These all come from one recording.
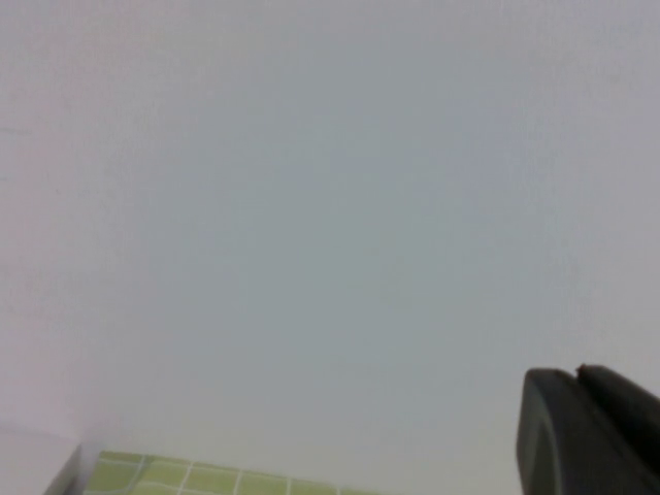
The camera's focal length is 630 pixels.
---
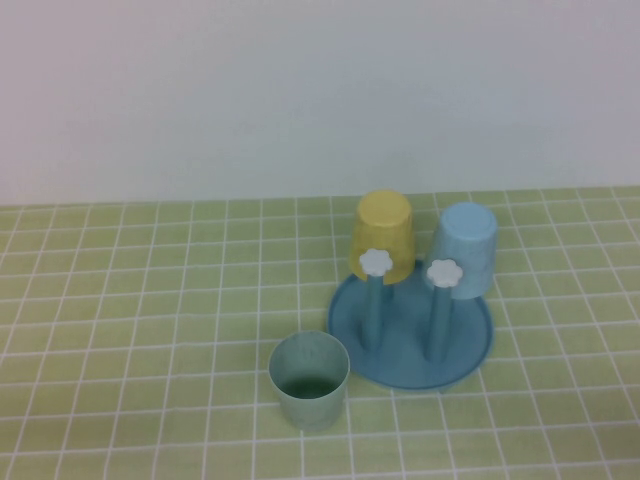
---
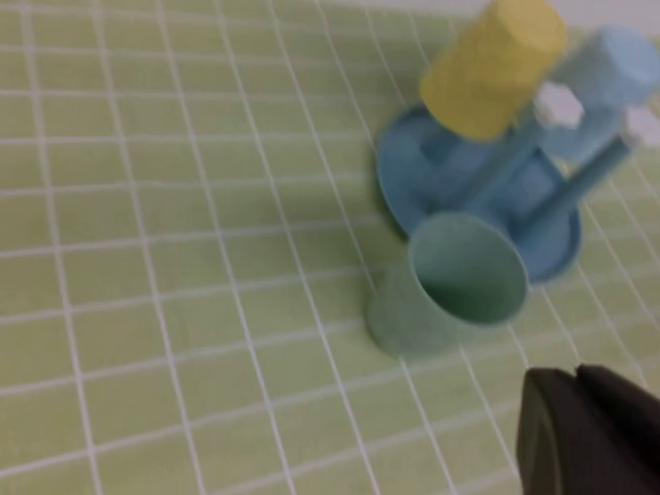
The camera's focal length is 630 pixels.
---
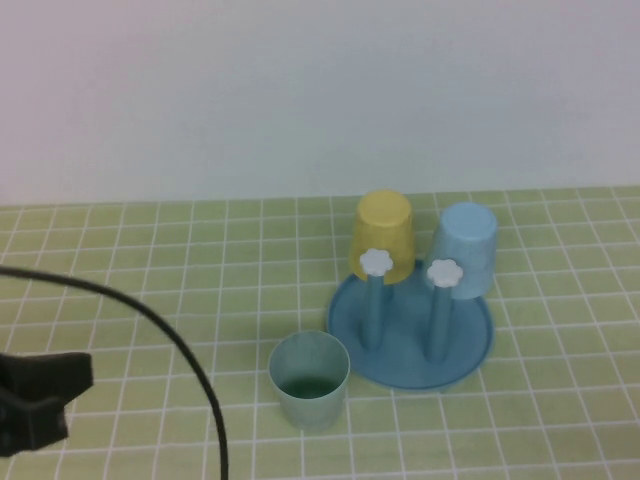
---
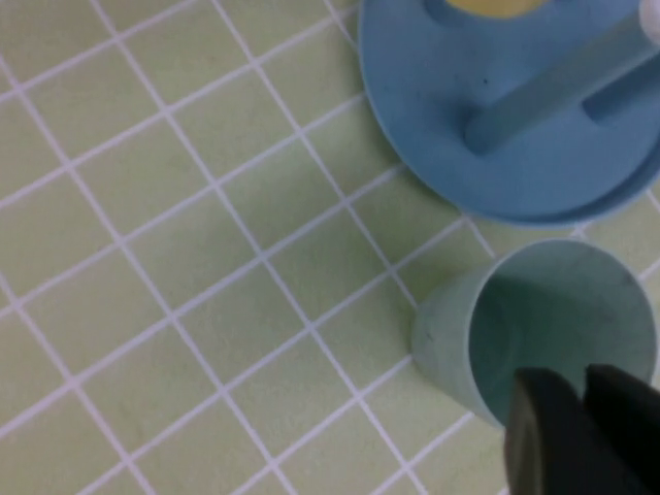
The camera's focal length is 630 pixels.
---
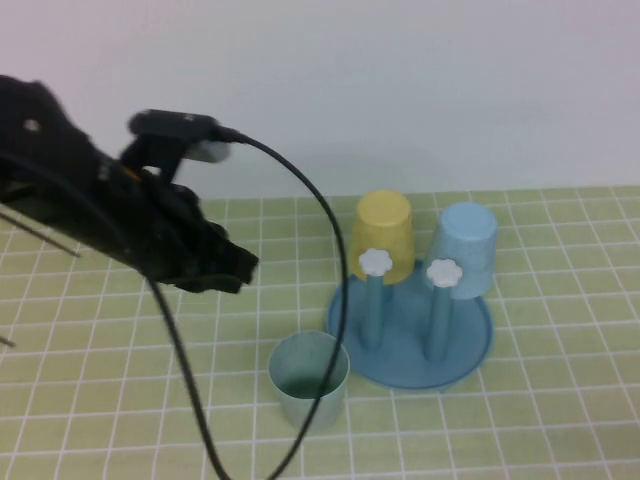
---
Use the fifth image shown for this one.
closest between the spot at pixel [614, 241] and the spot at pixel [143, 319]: the spot at pixel [143, 319]
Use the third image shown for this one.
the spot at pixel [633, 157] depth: 65 cm
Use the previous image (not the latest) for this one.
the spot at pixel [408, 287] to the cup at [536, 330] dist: 6 cm
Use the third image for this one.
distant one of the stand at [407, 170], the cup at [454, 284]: the stand
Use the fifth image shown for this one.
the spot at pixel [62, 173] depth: 27 cm
